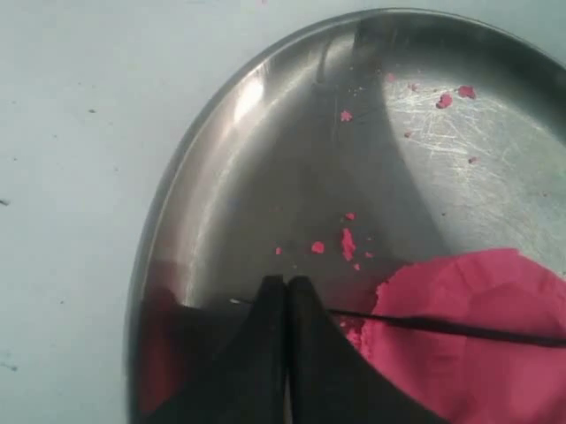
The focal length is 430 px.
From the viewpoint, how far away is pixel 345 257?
158 millimetres

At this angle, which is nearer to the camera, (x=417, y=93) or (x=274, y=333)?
(x=274, y=333)

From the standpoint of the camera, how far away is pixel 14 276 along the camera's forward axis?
125mm

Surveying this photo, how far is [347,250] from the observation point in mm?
159

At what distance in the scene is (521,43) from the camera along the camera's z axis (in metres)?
0.208

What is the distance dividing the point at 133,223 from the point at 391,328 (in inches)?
3.51

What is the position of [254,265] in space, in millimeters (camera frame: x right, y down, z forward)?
(-9, 24, 145)

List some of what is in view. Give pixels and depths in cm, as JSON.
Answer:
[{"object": "thin blade", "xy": [442, 326], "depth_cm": 12.8}, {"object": "dough", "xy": [478, 344], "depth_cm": 12.6}, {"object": "plate", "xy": [220, 177], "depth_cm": 14.6}]

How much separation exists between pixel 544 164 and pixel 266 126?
13.8 cm

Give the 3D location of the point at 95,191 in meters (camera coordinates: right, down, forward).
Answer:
(-0.060, 0.000, 0.140)

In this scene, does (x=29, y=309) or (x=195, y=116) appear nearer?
(x=29, y=309)

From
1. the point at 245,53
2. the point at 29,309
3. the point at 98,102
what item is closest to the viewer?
the point at 29,309

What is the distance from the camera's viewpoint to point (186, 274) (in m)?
0.132

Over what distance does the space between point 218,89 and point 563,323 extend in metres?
0.128

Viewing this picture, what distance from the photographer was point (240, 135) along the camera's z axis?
15.2 centimetres

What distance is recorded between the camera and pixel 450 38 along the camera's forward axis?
0.658 feet

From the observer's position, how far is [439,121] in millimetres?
194

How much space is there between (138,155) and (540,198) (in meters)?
0.175
